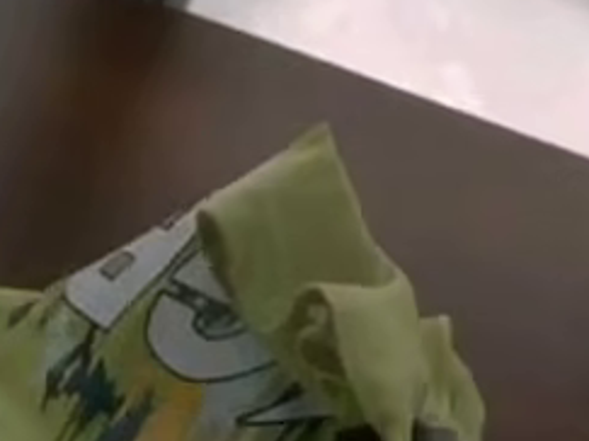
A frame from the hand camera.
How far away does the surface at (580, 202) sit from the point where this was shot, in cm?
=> About 70.8cm.
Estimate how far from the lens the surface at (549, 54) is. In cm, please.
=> About 96.0cm.
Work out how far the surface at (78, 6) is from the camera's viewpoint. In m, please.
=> About 0.536m.
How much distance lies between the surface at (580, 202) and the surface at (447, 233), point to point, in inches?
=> About 8.7in.
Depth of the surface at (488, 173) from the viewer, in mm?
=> About 654mm.
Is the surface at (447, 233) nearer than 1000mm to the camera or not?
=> Yes.
